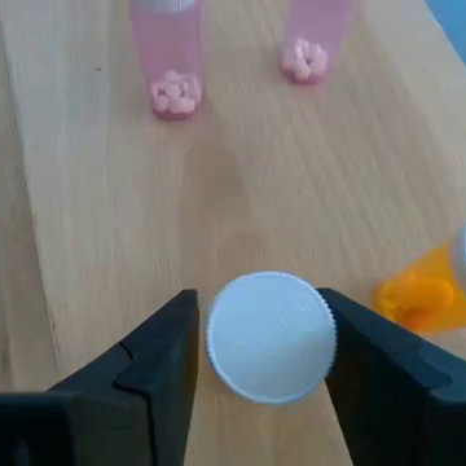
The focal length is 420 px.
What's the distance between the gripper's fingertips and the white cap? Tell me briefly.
The white cap lies roughly 3 centimetres from the fingertips.
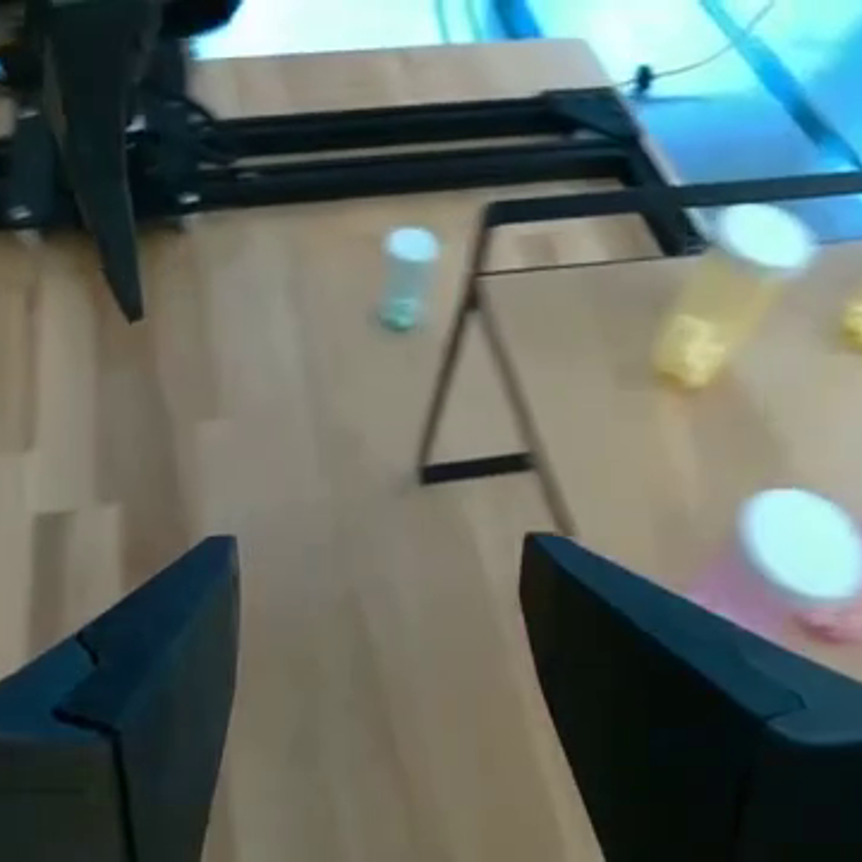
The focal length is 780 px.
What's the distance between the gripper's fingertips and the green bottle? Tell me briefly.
The green bottle lies roughly 34 centimetres from the fingertips.
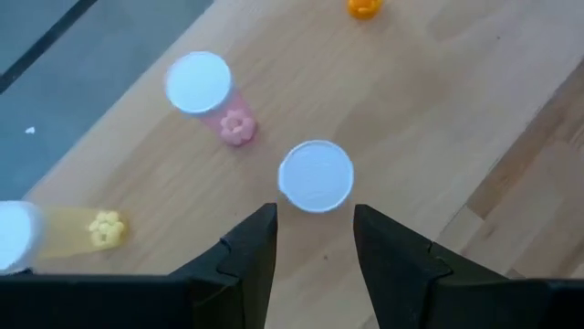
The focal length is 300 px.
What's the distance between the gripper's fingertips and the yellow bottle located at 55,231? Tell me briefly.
The yellow bottle located at 55,231 lies roughly 11 centimetres from the fingertips.
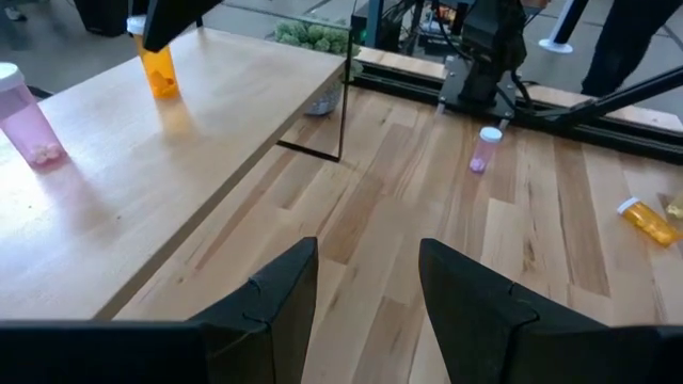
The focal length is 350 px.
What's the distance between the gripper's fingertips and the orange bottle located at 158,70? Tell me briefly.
The orange bottle located at 158,70 lies roughly 28 centimetres from the fingertips.
